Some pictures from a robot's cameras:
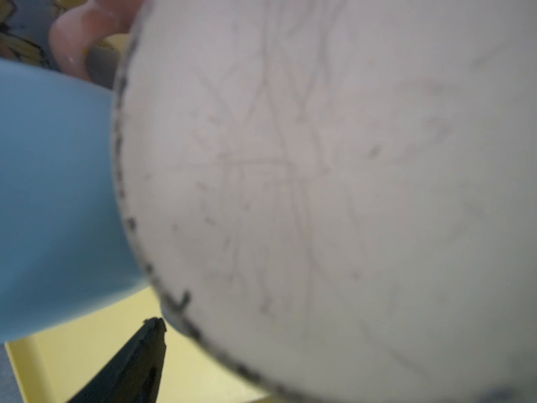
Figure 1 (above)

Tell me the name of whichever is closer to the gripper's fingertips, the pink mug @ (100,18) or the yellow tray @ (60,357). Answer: The pink mug
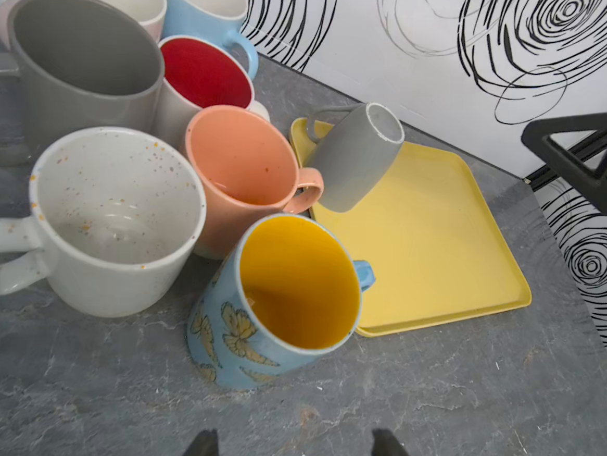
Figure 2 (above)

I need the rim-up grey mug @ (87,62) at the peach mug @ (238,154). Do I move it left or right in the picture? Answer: Right
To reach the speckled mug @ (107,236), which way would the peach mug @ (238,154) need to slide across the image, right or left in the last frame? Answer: Left
